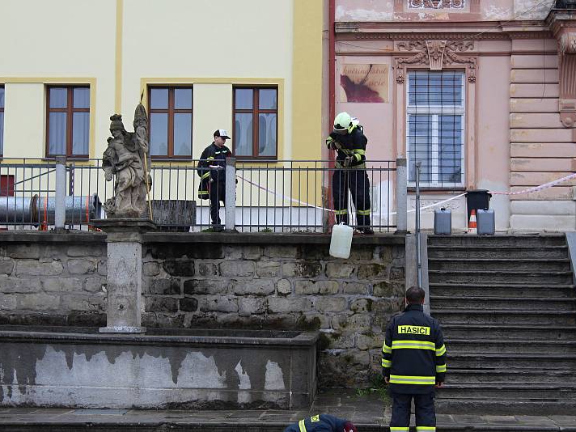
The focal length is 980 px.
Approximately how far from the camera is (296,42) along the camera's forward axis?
19.9 m

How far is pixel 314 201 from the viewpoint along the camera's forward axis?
1704 cm

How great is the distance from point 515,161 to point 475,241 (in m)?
5.08

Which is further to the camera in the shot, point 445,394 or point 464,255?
point 464,255

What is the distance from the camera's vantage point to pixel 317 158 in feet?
64.6

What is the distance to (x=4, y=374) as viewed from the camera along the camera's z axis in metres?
12.2

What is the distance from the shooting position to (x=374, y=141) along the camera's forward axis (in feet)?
64.9

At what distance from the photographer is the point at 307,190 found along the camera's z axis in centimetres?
1636

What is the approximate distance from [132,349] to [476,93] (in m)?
10.4

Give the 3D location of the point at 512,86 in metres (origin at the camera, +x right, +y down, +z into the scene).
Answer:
(4.49, -2.58, 19.50)

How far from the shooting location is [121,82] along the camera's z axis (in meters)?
20.2

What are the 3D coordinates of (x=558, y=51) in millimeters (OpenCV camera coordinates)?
(5333, -3245, 19195)

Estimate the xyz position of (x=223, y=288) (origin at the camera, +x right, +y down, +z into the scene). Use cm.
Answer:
(-93, 105, 1413)

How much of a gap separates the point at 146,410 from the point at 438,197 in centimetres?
935

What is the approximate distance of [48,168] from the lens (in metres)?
15.4

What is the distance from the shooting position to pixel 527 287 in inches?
544

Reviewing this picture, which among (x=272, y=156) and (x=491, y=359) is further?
(x=272, y=156)

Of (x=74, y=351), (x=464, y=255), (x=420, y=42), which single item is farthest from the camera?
(x=420, y=42)

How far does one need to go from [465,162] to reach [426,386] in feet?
35.2

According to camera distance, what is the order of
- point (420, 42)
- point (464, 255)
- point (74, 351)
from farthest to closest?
point (420, 42) > point (464, 255) > point (74, 351)

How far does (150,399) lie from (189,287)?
2.47 metres

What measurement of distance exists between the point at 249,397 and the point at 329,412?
99 cm
